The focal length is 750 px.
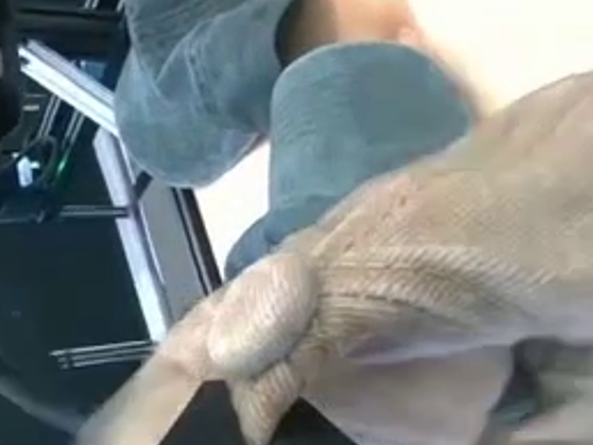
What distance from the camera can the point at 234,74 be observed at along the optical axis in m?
0.412

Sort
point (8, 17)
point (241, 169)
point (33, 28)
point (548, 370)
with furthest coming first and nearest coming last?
1. point (33, 28)
2. point (241, 169)
3. point (548, 370)
4. point (8, 17)

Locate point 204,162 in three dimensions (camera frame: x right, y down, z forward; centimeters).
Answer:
(-6.3, -4.0, 50.6)

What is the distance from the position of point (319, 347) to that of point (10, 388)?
66 millimetres

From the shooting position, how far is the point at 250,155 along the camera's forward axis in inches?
19.50

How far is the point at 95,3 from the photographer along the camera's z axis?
0.604 metres

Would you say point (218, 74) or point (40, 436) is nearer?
point (40, 436)

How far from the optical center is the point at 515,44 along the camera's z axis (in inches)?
12.72

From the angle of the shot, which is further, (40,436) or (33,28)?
(33,28)

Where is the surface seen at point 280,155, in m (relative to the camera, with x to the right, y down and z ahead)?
(-0.009, -0.031, 0.366)

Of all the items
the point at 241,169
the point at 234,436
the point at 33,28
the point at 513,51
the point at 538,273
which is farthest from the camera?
the point at 33,28

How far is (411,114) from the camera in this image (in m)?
0.326

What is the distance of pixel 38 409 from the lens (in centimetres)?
13.4

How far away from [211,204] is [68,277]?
197.9cm

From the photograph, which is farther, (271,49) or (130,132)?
(130,132)

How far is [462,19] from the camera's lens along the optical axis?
34.5 centimetres

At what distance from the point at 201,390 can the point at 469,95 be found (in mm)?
275

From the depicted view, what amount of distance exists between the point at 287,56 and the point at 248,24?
0.030 meters

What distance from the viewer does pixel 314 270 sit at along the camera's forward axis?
0.369ft

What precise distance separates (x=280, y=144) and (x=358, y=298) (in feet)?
0.867

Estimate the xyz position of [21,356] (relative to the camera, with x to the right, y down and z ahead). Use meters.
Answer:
(-0.053, 0.025, 0.136)

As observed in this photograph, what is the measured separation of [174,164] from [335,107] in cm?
21.2

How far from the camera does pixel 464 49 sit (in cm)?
34.6
